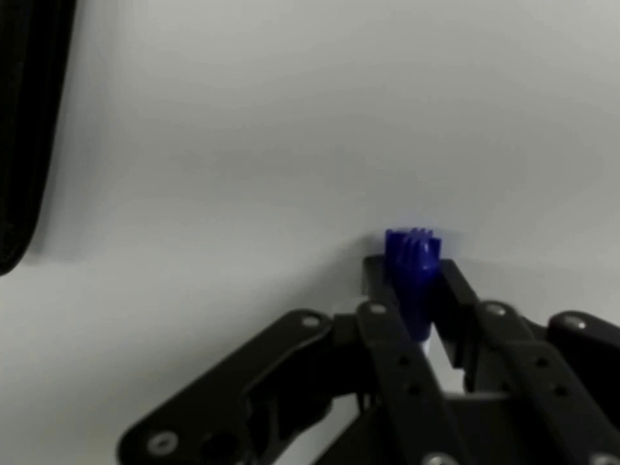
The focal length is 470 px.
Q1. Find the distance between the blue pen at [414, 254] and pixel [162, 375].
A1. Just about 112 millimeters.

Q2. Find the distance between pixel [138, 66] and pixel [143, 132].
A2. Just about 21 millimeters.

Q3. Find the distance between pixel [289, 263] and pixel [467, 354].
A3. Just about 71 millimeters.

